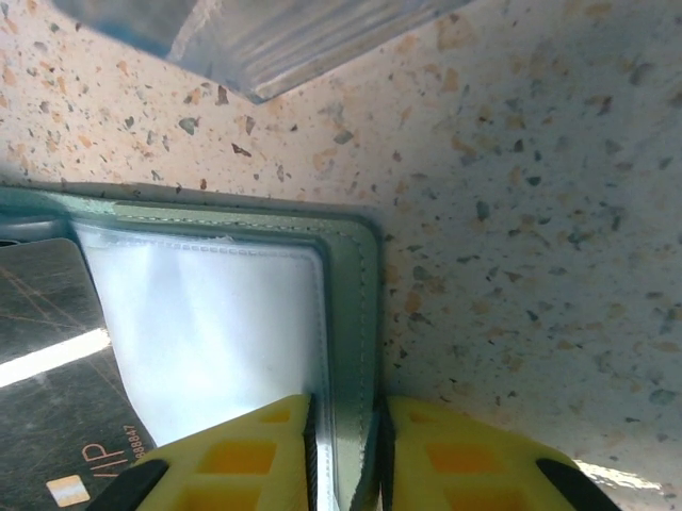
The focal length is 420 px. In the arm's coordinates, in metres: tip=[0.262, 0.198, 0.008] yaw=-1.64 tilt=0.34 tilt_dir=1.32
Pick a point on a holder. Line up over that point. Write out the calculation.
Holder: at (266, 32)
Going straight down, the gripper lands at: (349, 413)
Gap right in the picture ~ -0.013 m
Gap up in the picture ~ 0.076 m
Picture right, in the arm's axes = (cos(yaw), sin(yaw)) = (cos(-1.64), sin(-1.64)) = (-0.069, -0.998)
Picture up, in the arm's axes = (-sin(yaw), cos(yaw)) = (0.998, -0.069)
Move = gap right * picture right + gap up * picture up = -0.013 * (-0.069, -0.998) + 0.076 * (0.998, -0.069) = (0.077, 0.008) m
Goal = tip + move = (0.262, 0.198) + (0.077, 0.008) = (0.339, 0.206) m
Distance to move = sqrt(0.077**2 + 0.008**2) = 0.077 m
Lined up before the move (within 0.02 m)? 0.077 >= 0.02, so no
